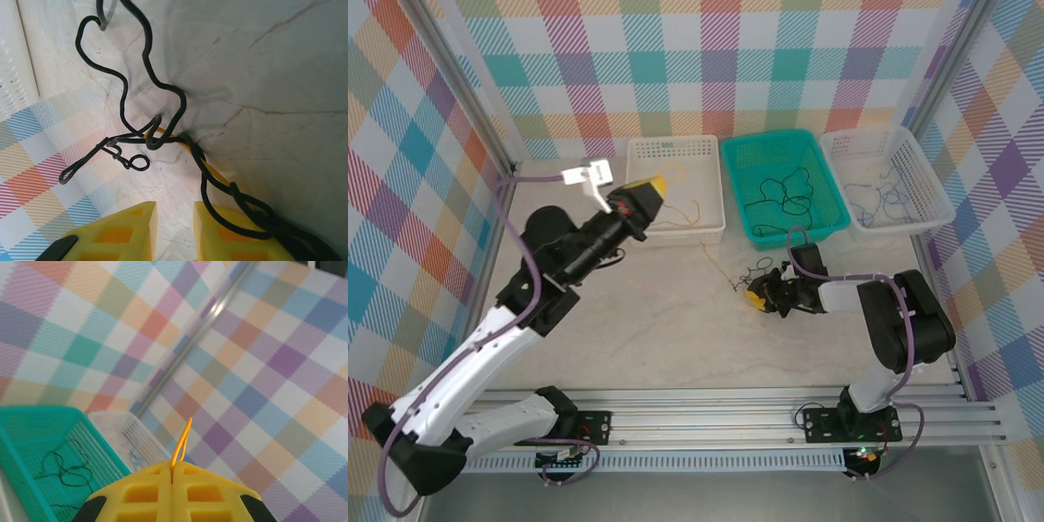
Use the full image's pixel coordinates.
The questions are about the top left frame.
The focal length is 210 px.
What depth does the camera see point [43, 68] at?
From where the picture was taken, point [43, 68] is about 8.0 inches away.

For this image, determine the depth of point [304, 148].
The distance between the lens and point [304, 148] is 1.8 inches.

Quick one: point [136, 54] nearer the lens than point [60, 163]? (Y/N)
Y

Say the depth of point [85, 27].
The depth of point [85, 27] is 3.8 inches.

What's the depth of point [157, 80] in this frame?
Point [157, 80] lies at roughly 2.7 inches from the camera.

